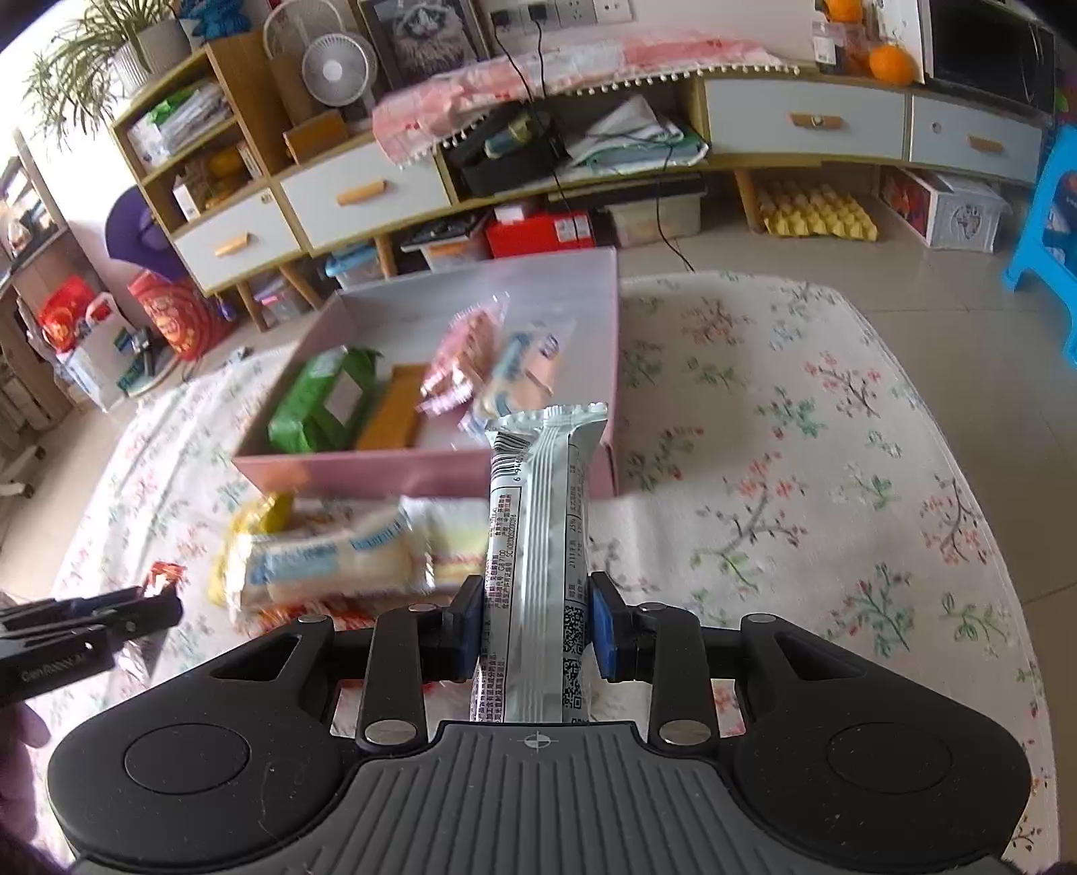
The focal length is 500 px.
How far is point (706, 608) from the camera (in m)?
0.218
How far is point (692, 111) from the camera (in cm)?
81.6
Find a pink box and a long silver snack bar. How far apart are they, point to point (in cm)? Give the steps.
Pink box: pixel (431, 475), depth ≈ 27.5 cm
Long silver snack bar: pixel (539, 539), depth ≈ 13.1 cm
Difference across the image ≈ 6.1 cm
Depth difference = 27.5 - 13.1 = 14.4 cm
Distance = √(difference across the image² + depth difference²) = √(6.1² + 14.4²) = 15.6 cm
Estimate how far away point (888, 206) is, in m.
0.983
